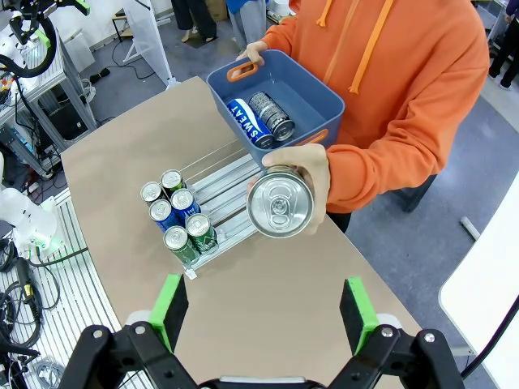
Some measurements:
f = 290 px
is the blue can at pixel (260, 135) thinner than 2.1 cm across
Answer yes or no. No.
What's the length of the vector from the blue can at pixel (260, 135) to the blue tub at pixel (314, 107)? About 16.4 cm.
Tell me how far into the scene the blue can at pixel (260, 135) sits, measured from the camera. About 54.2 cm.
